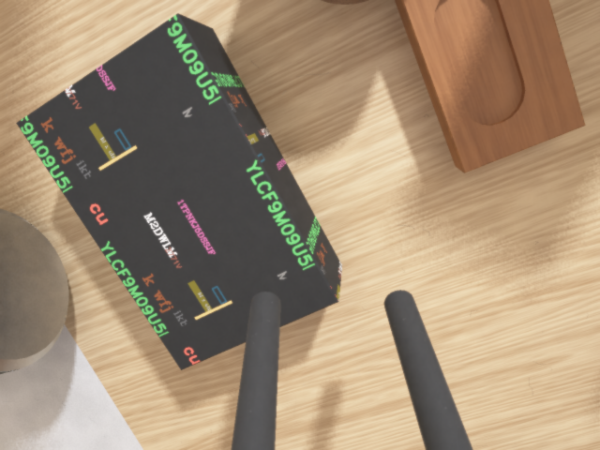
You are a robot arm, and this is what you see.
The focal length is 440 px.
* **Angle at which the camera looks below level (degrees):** 72°
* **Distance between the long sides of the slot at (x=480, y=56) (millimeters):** 23 mm
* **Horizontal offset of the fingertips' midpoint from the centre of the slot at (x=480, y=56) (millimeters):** 97 mm
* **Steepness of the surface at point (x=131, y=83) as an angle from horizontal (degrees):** 0°
